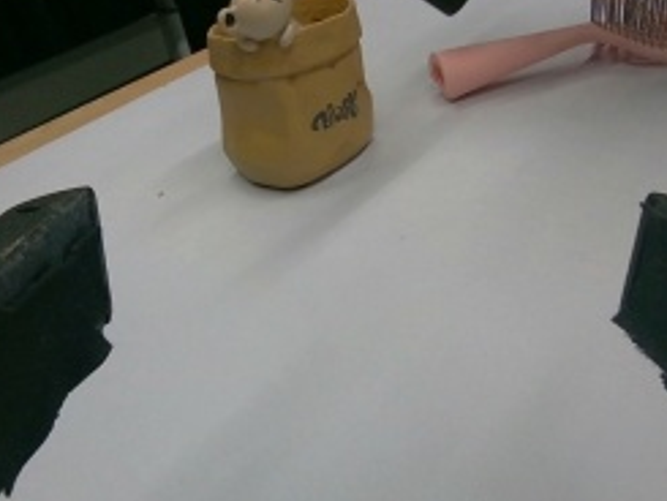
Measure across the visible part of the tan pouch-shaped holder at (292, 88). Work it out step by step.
True size: about 7.2 cm
Edge pixels: (222, 103), (362, 80)
Size in the image = sqrt((362 - 222)^2 + (103 - 80)^2) = 142 px
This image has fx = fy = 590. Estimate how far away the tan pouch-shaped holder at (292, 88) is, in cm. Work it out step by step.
Distance from the camera = focal length * true size / size in the image = 590 * 7.2 / 142 = 29.9 cm
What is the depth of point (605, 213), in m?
0.25
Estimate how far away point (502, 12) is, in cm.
47.2
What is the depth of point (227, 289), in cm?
25.4
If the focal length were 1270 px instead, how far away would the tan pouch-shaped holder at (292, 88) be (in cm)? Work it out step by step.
Distance from the camera = focal length * true size / size in the image = 1270 * 7.2 / 142 = 64.4 cm
